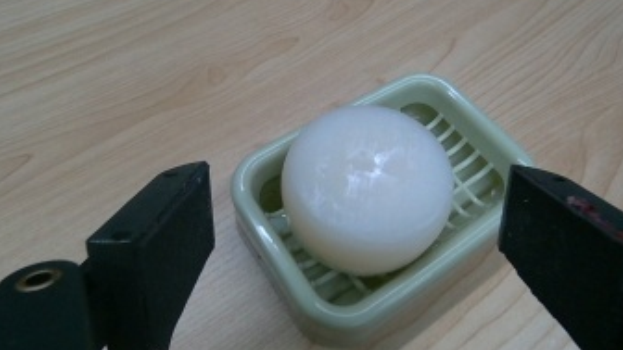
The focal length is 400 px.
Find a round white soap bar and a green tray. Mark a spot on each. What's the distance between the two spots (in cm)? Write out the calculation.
Round white soap bar: at (368, 176), depth: about 14.5 cm
Green tray: at (342, 304), depth: about 15.2 cm
Offset across the image: about 4.9 cm
Depth offset = 15.2 - 14.5 = 0.7 cm
Straight-line distance = sqrt(offset across the image^2 + depth offset^2) = sqrt(4.9^2 + 0.7^2) = 4.9 cm
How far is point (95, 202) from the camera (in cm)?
19.3
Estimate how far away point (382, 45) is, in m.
0.258
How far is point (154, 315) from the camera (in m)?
0.070
